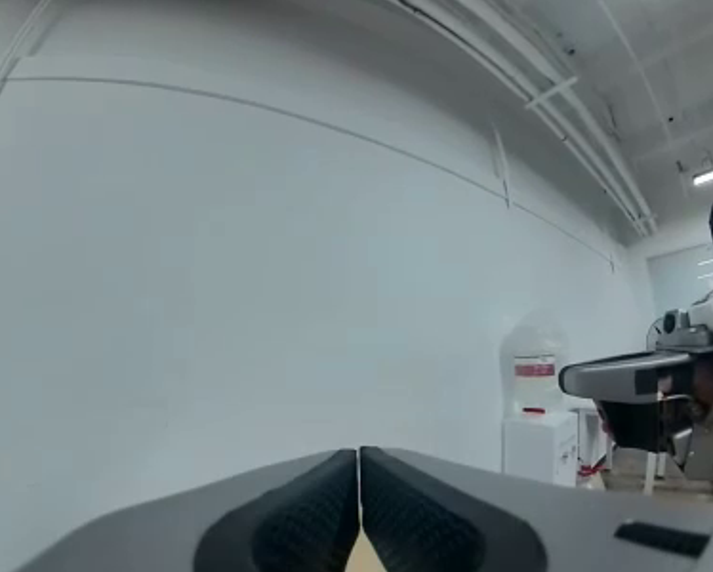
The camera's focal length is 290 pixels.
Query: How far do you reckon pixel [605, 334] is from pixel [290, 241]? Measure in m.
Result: Best guess: 3.038 m.
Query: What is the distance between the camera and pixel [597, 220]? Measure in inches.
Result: Somewhere near 112.5 in.
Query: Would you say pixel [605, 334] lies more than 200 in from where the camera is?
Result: no
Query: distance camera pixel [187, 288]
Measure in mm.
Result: It's 744 mm away.
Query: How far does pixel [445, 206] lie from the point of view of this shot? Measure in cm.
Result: Somewhere near 136.2 cm.
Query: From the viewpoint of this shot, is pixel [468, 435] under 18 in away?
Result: no
